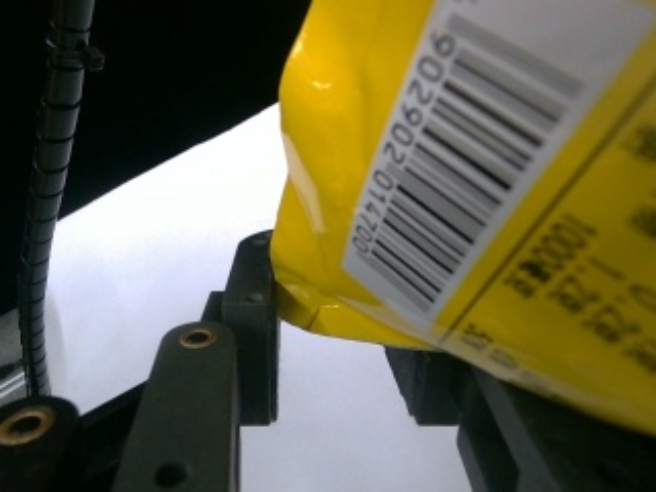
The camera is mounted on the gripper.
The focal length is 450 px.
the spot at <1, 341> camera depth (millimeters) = 1201
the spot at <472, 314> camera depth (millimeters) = 59
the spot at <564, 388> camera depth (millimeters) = 58
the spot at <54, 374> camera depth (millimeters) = 275
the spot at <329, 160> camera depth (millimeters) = 66
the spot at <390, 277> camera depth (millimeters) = 66
